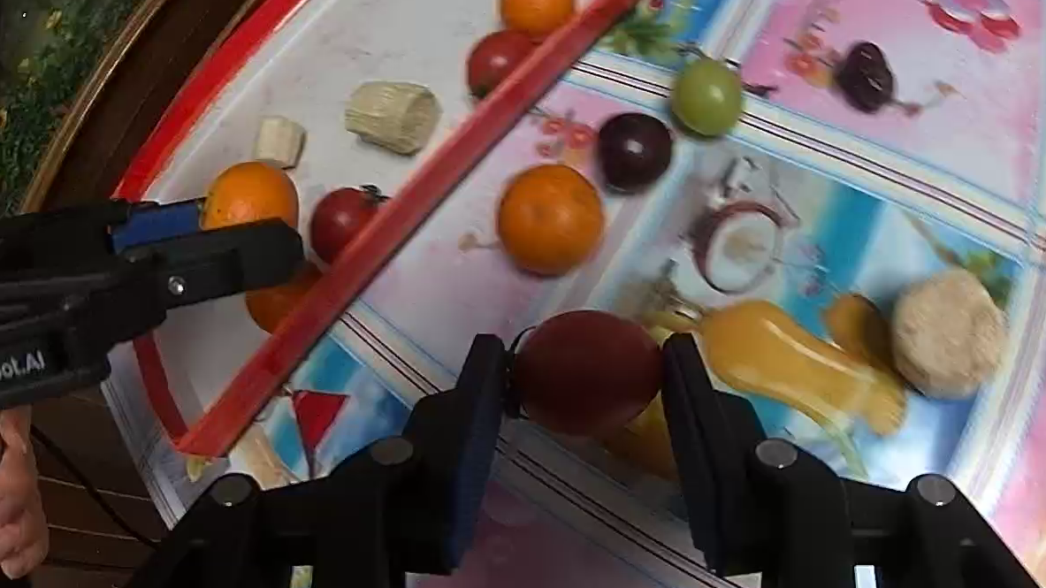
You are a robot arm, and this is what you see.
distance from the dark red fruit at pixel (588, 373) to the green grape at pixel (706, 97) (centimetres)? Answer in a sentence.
The distance from the dark red fruit at pixel (588, 373) to the green grape at pixel (706, 97) is 10.9 centimetres.
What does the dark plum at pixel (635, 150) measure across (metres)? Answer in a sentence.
In reality, the dark plum at pixel (635, 150) is 0.027 metres wide.
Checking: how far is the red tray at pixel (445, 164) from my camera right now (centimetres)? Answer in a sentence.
The estimated depth of the red tray at pixel (445, 164) from the camera is 19.7 centimetres.
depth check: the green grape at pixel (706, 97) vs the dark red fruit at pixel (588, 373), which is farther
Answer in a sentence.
For the green grape at pixel (706, 97) versus the dark red fruit at pixel (588, 373), the deeper object is the green grape.
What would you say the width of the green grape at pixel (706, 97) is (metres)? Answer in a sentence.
A gripper closing on the green grape at pixel (706, 97) needs an opening of about 0.026 metres.
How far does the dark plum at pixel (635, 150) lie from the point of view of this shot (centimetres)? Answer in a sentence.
In camera coordinates, the dark plum at pixel (635, 150) has a depth of 17.8 centimetres.
